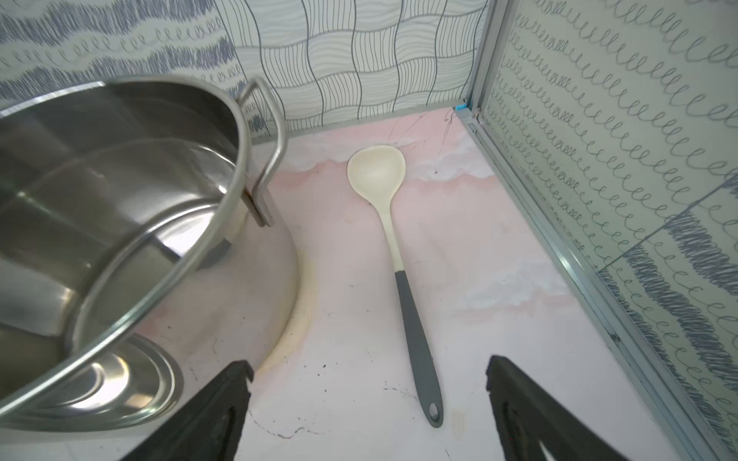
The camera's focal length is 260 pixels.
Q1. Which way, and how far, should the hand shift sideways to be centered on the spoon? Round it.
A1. Right 1 cm

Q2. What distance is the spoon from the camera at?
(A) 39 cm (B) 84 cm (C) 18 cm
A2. A

